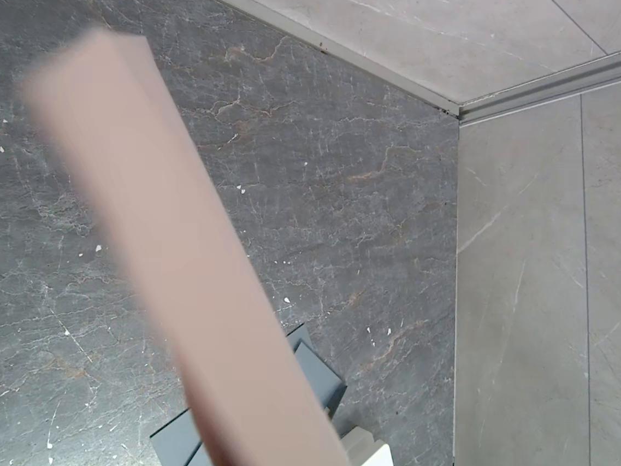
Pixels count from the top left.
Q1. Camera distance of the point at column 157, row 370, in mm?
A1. 382

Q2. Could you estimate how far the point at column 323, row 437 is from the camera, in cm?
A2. 6.6

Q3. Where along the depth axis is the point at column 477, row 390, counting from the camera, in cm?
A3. 76.5

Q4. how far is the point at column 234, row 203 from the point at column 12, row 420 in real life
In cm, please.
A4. 28.6

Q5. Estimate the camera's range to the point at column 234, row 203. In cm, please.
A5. 44.1

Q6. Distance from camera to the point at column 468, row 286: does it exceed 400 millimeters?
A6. Yes

